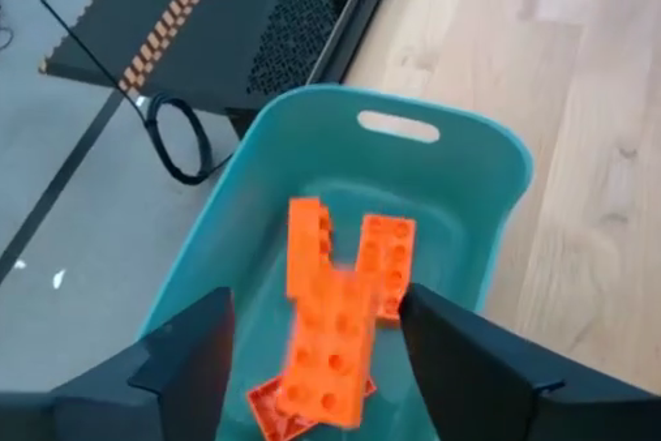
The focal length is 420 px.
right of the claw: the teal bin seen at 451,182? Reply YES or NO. YES.
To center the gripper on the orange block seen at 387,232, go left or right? Right.
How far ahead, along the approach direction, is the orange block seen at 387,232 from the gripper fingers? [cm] 13.5cm.
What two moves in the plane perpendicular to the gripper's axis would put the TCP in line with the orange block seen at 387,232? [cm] Right: 5.2cm, down: 2.5cm.
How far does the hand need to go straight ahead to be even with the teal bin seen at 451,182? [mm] 150mm.
